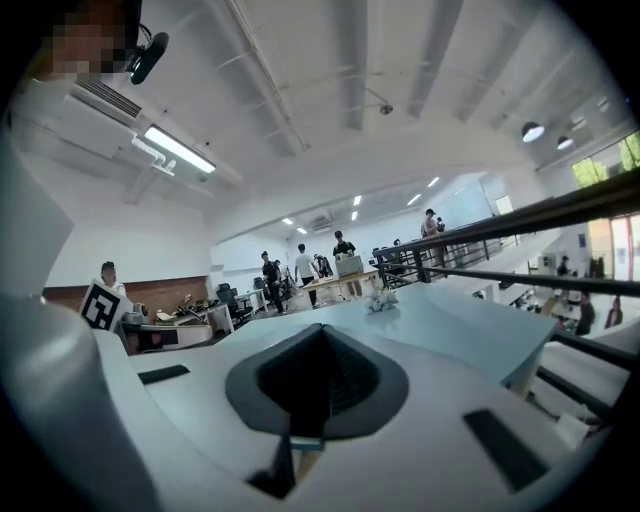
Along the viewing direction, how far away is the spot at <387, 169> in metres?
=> 2.60
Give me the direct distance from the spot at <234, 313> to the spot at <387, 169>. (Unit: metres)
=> 4.43
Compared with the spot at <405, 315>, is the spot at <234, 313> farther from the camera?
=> yes
